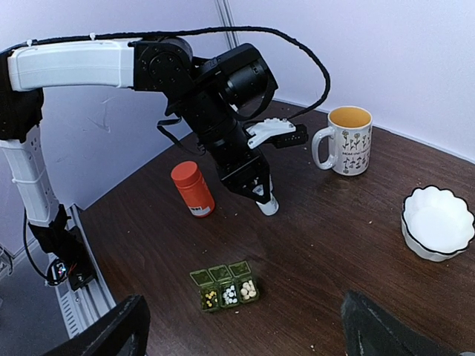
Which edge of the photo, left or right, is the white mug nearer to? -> right
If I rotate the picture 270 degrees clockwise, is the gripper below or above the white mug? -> below
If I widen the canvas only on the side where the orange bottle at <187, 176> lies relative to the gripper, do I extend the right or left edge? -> left
